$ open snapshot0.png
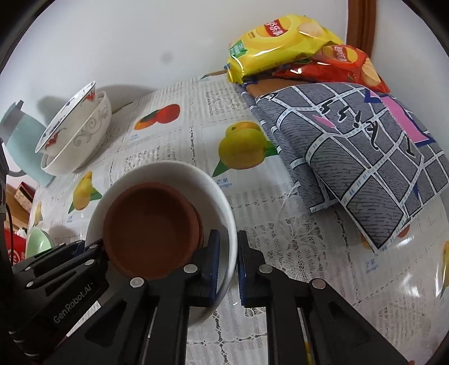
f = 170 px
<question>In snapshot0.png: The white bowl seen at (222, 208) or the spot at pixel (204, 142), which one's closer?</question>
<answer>The white bowl seen at (222, 208)</answer>
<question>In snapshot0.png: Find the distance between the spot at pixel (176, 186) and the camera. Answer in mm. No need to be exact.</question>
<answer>127 mm</answer>
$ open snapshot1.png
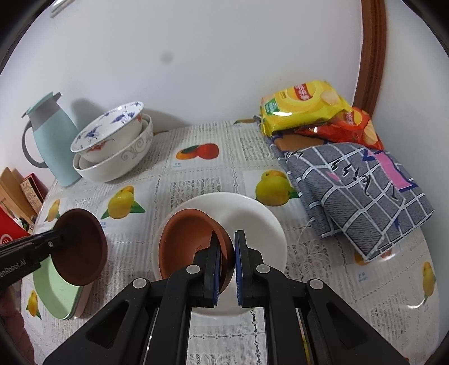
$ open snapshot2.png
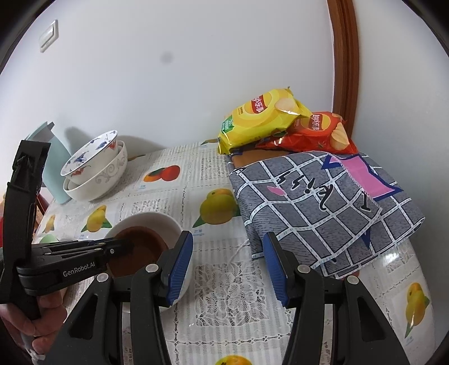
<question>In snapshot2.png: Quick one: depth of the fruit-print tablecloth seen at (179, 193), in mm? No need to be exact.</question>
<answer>287 mm</answer>
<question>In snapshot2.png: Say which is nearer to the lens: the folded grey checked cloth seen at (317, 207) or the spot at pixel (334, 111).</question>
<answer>The folded grey checked cloth seen at (317, 207)</answer>
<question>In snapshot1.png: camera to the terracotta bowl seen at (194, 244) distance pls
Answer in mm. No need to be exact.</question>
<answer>123 mm</answer>
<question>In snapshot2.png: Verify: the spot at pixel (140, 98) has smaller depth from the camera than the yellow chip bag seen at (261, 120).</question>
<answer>No</answer>
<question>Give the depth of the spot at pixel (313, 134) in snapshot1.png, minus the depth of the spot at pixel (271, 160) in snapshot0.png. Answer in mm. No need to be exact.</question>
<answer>136 mm</answer>
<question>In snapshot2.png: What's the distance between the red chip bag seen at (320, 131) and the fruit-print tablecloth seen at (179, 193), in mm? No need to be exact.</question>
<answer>273 mm</answer>
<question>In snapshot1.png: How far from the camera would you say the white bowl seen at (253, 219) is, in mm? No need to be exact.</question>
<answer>170 mm</answer>
